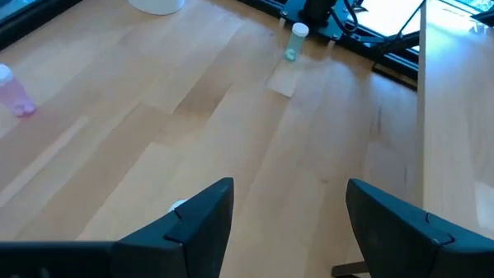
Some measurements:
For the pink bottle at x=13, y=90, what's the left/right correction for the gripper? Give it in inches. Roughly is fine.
left by 11 inches
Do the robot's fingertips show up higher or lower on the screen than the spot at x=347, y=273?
higher
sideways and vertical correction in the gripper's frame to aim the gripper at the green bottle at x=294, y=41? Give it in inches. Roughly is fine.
right by 1 inch / up by 3 inches
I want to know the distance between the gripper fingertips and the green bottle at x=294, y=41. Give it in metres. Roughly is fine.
0.40 metres
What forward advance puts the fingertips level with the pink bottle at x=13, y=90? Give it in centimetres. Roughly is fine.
20 centimetres
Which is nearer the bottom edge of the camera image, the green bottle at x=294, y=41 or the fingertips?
the fingertips
